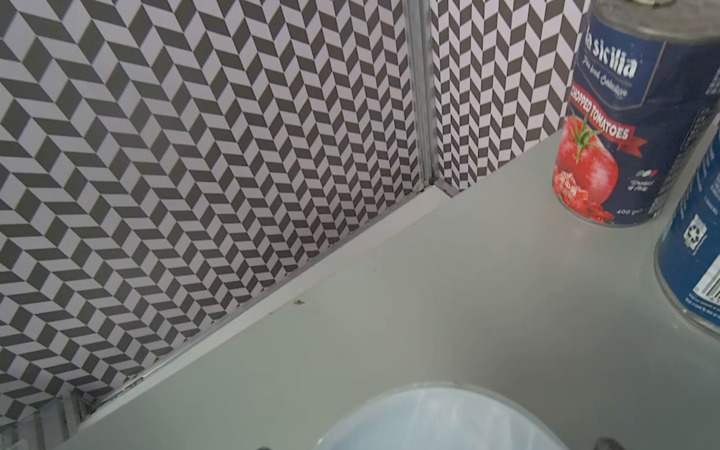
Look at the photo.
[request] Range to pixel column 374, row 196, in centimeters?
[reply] 82.3
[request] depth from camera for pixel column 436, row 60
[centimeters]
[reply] 66.6
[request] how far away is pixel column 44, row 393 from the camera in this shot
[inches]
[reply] 25.2
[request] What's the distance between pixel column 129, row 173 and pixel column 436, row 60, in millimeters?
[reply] 494
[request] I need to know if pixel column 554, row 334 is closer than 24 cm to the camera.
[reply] yep
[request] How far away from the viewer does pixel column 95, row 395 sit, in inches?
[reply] 27.3
